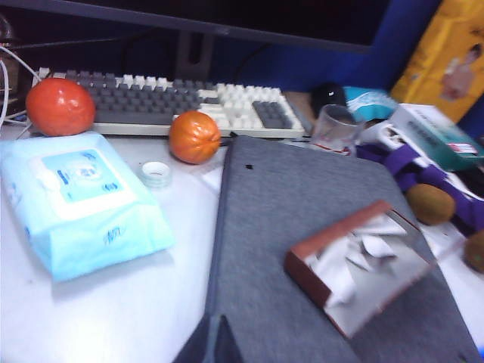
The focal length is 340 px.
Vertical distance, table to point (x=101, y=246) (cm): 3.3
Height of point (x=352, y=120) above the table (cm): 7.3
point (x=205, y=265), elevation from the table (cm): 0.0
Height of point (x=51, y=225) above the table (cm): 4.2
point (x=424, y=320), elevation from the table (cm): 2.6
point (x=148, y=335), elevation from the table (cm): 0.0
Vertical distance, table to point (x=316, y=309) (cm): 2.1
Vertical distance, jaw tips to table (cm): 21.6
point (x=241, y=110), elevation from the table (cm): 3.8
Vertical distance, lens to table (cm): 30.3
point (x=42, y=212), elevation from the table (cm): 4.2
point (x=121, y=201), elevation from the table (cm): 4.3
